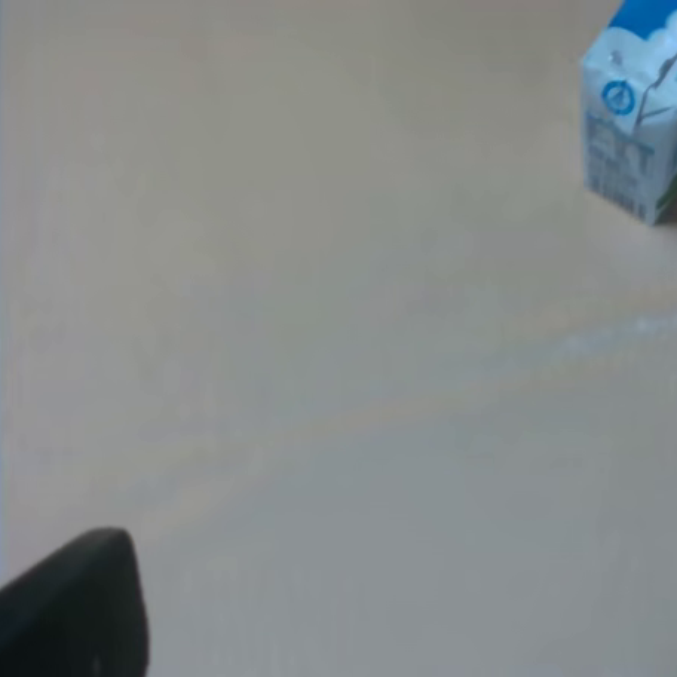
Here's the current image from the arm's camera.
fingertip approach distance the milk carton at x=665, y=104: 237 millimetres.
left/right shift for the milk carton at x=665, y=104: Right: 68 millimetres.
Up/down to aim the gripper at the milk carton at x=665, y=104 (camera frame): Up.
